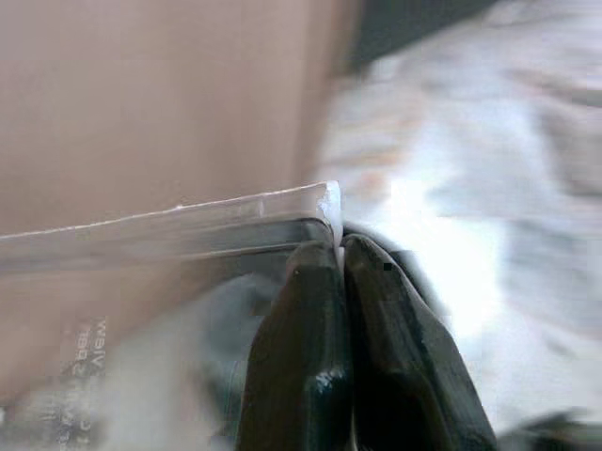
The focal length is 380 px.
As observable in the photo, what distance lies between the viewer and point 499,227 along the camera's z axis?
0.823 meters

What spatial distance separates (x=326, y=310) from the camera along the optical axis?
0.215ft

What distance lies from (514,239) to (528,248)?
0.034 metres

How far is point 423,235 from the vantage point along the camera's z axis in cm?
79.8

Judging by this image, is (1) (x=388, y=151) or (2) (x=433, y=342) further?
(1) (x=388, y=151)

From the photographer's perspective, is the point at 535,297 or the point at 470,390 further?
the point at 535,297

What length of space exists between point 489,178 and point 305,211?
0.856 m

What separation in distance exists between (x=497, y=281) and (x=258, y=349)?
844mm

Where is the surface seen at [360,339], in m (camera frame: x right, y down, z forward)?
(0.010, 0.020, 0.067)

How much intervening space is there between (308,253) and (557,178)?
3.267 ft

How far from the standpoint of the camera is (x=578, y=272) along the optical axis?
2.697ft

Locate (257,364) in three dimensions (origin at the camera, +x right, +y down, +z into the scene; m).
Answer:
(-0.007, 0.022, 0.060)

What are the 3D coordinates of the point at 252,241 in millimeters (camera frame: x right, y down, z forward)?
(-16, 6, 116)

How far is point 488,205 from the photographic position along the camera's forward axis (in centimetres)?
83.4

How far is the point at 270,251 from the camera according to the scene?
0.384 feet

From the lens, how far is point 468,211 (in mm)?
824

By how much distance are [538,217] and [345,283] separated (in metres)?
0.915

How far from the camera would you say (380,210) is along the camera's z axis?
31.61 inches

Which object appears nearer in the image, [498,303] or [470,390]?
[470,390]

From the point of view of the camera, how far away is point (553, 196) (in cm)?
85.9

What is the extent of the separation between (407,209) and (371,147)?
160mm
